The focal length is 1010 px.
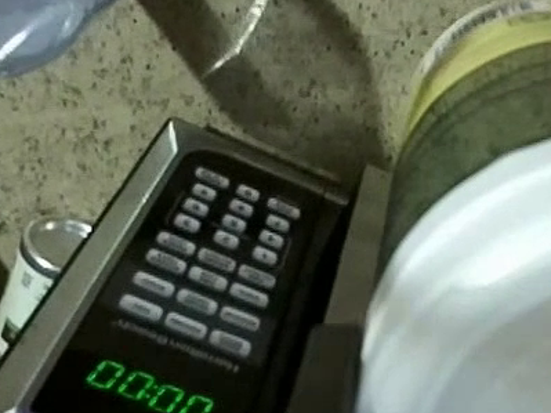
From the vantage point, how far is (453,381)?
13.1cm

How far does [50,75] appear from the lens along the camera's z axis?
0.590 m

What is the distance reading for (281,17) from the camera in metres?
0.547

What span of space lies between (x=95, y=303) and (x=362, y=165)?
8.60 inches

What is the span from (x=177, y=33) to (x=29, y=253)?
14.9 cm

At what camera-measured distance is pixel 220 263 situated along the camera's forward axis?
0.458m

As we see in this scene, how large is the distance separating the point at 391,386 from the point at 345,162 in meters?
0.448

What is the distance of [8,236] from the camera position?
2.126ft

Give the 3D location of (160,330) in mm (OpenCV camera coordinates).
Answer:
(-44, 49, 408)

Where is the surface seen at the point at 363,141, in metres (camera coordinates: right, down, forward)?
(0.050, -0.037, 0.573)

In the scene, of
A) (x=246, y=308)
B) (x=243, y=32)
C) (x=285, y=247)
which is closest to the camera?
(x=246, y=308)

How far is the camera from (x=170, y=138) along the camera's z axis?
0.537 m

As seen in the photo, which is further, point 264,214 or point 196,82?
point 196,82

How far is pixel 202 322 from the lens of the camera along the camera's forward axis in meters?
0.421

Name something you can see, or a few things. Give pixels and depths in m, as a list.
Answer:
- keypad (213, 256): 0.459 m

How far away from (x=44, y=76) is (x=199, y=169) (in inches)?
5.05

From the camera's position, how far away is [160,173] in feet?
1.659

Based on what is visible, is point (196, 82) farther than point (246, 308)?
Yes
